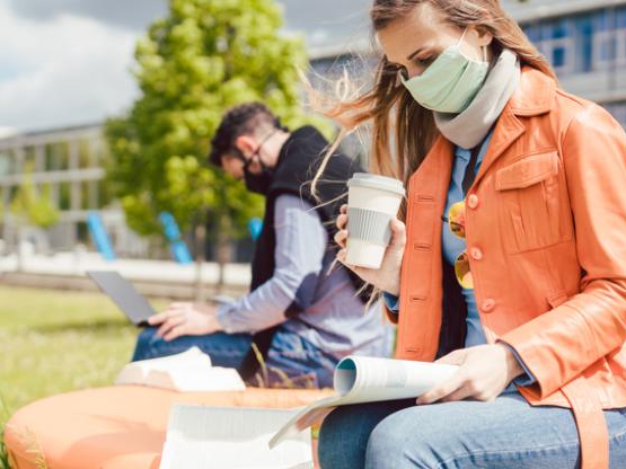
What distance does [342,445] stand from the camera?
1662mm

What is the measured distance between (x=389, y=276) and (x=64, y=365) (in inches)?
272

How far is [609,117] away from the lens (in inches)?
70.3

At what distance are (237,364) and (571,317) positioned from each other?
2091 mm

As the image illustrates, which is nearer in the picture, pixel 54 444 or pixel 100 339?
pixel 54 444

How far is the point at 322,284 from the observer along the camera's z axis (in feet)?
11.4

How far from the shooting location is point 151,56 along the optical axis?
44.0 feet

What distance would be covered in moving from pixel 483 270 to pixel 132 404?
1.62 m

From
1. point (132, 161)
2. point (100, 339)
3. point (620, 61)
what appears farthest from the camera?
point (620, 61)

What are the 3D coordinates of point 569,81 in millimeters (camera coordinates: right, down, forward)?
(10319, -6160, 33065)

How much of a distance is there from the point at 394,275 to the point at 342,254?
0.56 feet

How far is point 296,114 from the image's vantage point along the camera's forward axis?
13.3m

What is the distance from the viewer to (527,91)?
1.90m

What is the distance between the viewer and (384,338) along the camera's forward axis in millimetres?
3772

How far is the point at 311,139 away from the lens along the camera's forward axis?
358 cm

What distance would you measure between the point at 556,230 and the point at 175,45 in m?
12.1

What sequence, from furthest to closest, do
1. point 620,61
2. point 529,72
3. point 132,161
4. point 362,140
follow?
1. point 620,61
2. point 132,161
3. point 362,140
4. point 529,72

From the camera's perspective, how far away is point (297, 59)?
44.1ft

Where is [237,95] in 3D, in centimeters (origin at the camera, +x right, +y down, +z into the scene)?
(-120, -220, 1294)

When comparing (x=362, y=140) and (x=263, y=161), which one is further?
(x=263, y=161)

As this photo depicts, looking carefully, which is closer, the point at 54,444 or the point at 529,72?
the point at 529,72

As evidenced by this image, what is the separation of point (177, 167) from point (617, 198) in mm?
11309

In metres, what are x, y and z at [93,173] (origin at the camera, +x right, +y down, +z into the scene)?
(-14.12, -3.95, 52.48)
